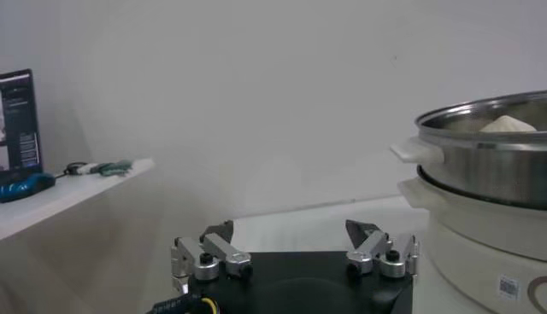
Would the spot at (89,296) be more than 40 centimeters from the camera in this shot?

yes

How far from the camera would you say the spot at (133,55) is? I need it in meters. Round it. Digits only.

0.67

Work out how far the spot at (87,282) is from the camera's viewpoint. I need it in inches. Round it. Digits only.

33

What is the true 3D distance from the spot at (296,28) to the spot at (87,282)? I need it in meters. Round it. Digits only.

0.93

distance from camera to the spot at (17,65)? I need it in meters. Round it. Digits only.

0.70

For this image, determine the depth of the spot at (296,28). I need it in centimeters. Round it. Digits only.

62

